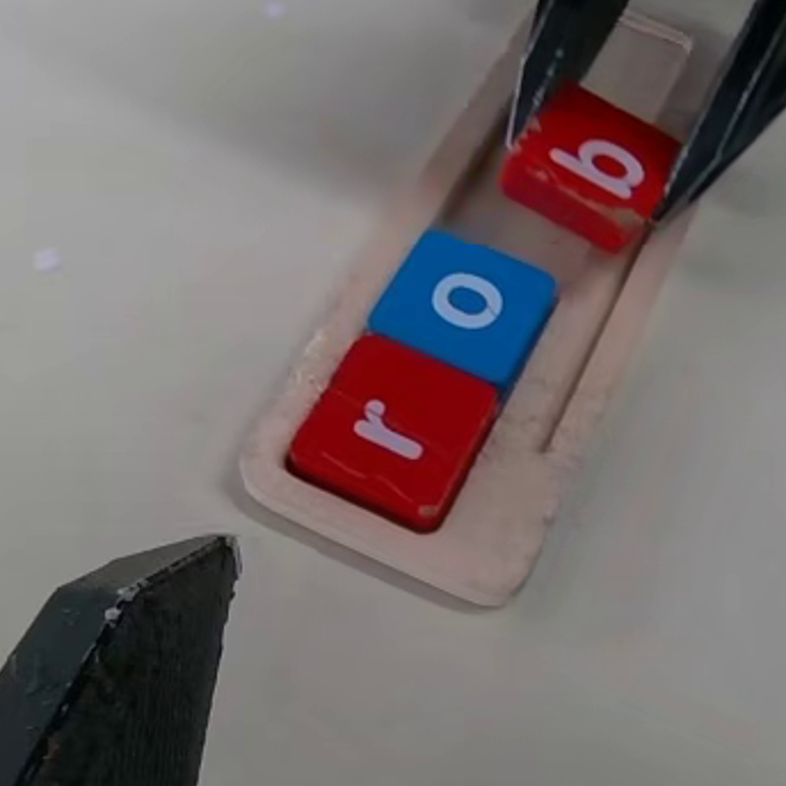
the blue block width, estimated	31 millimeters
